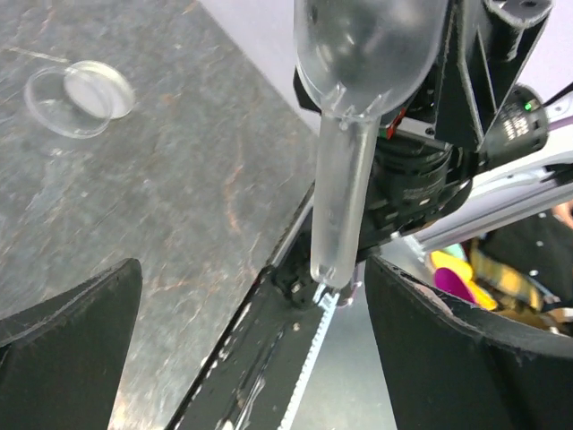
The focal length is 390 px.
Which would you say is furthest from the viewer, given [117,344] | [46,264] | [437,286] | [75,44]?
[437,286]

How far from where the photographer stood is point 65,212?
15.18 inches

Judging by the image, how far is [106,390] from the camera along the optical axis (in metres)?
0.110

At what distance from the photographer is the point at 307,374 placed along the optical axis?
0.514 m

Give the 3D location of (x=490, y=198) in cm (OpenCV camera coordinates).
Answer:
(37.1, -3.0, 73.7)

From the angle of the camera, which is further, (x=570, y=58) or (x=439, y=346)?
(x=570, y=58)

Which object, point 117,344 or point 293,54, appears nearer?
point 117,344

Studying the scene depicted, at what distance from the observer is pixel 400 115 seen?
0.225m

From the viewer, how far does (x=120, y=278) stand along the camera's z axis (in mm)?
123

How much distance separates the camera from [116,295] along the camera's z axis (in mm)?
119

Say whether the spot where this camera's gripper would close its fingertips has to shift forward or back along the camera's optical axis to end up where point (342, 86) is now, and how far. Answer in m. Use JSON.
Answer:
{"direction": "forward", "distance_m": 0.021}

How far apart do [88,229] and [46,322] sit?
1.145 feet

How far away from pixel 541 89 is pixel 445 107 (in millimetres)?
568

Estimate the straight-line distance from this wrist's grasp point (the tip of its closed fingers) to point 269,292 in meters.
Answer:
0.393

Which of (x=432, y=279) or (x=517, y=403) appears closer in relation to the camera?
(x=517, y=403)

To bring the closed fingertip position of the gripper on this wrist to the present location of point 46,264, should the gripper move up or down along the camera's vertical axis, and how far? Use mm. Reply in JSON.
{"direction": "down", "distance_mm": 29}

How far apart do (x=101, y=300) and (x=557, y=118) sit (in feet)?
1.441

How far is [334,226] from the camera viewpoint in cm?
21.0

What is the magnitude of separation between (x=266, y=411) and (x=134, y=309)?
36.4 cm

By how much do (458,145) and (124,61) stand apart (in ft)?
1.610

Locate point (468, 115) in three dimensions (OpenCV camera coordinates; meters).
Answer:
(0.081, -0.044, 0.179)

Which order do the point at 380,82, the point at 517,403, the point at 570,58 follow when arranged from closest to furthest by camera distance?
1. the point at 517,403
2. the point at 380,82
3. the point at 570,58

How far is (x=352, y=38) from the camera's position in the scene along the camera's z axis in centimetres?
16.0

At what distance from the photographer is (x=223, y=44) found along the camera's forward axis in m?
0.711

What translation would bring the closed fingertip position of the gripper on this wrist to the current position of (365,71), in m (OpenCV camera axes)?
(0.047, -0.079, 0.016)

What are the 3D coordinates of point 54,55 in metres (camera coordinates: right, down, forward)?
(-0.286, -0.197, 0.453)

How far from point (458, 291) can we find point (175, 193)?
1.908 feet
